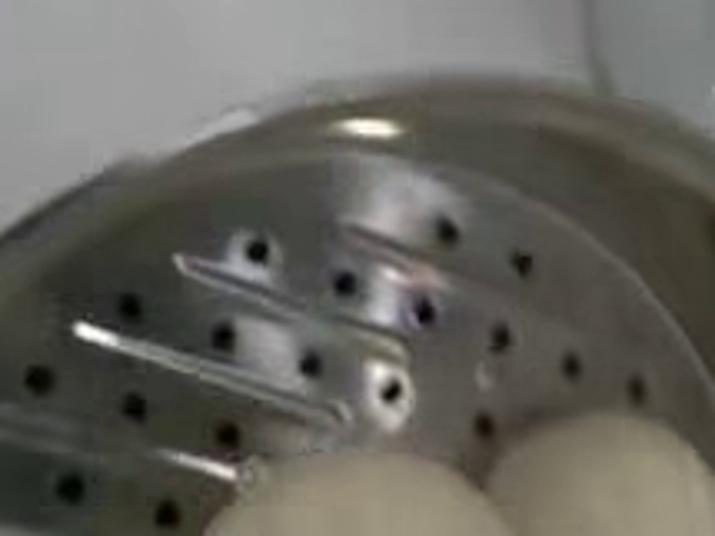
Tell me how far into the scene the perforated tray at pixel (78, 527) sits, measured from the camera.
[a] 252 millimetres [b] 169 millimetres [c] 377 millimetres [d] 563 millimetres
[a] 252 millimetres
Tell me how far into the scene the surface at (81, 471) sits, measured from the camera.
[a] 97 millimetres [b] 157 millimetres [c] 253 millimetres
[c] 253 millimetres
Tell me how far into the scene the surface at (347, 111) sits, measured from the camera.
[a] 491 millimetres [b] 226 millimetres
[b] 226 millimetres
